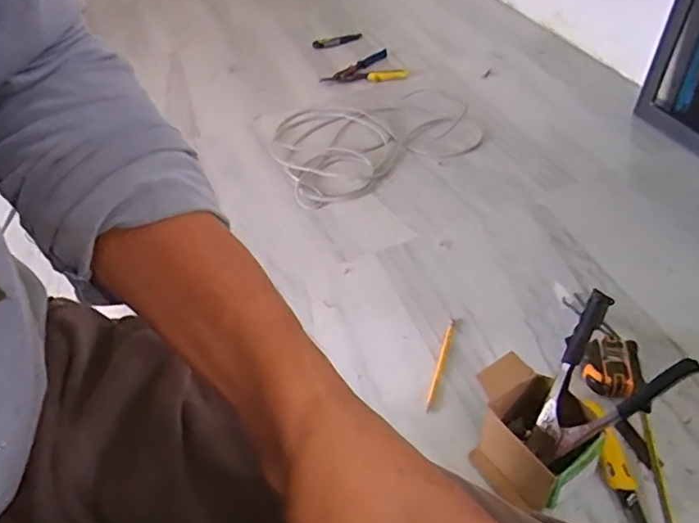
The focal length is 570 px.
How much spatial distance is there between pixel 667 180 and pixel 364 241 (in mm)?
750

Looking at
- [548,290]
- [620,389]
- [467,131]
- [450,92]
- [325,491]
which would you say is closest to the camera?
[325,491]

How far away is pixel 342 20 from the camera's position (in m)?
2.066

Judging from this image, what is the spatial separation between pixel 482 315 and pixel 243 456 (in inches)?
29.89

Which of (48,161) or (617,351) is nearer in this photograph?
(48,161)

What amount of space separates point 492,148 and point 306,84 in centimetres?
67.5

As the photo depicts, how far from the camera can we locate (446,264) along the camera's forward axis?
1103 millimetres

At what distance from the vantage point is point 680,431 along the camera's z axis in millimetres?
812

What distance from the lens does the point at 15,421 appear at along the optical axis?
10.08 inches

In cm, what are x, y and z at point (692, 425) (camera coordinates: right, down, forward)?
(49.4, 23.6, 82.2)

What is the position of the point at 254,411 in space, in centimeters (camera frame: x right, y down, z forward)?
(-3.7, 5.9, 22.3)

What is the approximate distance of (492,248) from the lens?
1.146 meters

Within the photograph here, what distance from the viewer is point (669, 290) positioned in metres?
1.032

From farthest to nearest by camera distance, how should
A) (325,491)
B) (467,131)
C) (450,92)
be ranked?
(450,92) → (467,131) → (325,491)

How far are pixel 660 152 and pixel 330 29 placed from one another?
47.55 inches

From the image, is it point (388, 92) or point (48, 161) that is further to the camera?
point (388, 92)

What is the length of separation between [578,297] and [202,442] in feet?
2.887

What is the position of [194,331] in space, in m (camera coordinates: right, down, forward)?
(-0.065, 0.029, 0.238)

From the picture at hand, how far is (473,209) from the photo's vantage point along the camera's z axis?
1.234 meters

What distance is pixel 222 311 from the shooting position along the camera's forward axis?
0.232m

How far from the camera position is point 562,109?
5.102 ft

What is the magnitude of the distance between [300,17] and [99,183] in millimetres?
2102
